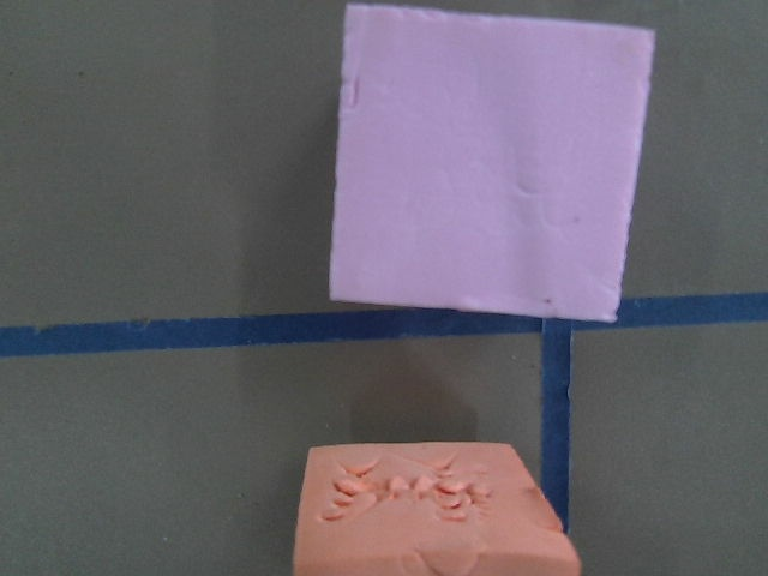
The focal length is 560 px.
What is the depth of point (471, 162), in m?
0.114
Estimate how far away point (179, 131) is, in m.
0.169
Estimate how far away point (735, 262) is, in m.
0.178
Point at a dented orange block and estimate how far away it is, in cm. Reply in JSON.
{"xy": [427, 509], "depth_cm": 12.9}
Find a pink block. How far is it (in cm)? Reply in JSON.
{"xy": [492, 129], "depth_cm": 11.3}
